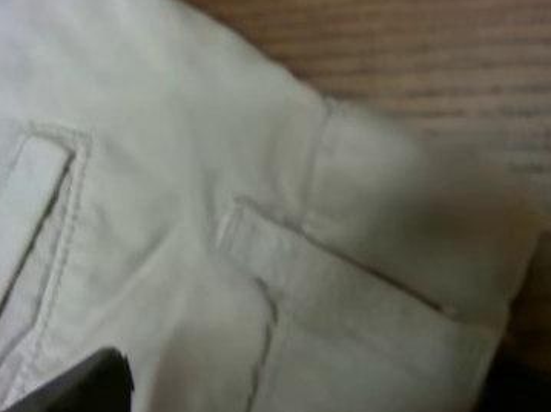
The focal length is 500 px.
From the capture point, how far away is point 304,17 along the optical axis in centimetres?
12.2

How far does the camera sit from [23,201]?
14.0cm

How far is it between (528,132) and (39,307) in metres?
0.126

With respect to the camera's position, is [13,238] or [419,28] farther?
[13,238]

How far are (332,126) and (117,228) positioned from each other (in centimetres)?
6.0

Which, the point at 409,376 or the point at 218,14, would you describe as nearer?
the point at 409,376

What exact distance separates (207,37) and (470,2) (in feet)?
0.209

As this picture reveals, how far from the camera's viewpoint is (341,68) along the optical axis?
0.117m

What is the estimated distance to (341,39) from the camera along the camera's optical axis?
0.387ft

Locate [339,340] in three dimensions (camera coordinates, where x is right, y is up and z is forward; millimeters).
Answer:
(14, -28, 104)

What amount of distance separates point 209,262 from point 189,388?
2.9 cm

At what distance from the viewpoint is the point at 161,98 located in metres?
0.130

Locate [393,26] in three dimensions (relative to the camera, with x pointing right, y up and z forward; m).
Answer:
(0.028, 0.042, 0.114)

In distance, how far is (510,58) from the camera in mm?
104

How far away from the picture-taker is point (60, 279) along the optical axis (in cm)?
13.1

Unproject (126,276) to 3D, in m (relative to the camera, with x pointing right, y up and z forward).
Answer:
(-0.037, -0.018, 0.127)

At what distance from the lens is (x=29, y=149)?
5.59 inches

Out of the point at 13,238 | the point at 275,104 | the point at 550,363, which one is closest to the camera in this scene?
the point at 550,363

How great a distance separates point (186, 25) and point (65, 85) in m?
0.040

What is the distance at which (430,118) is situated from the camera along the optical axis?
0.356 feet

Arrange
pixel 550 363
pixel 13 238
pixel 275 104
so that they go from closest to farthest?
1. pixel 550 363
2. pixel 275 104
3. pixel 13 238

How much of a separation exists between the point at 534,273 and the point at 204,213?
74 millimetres
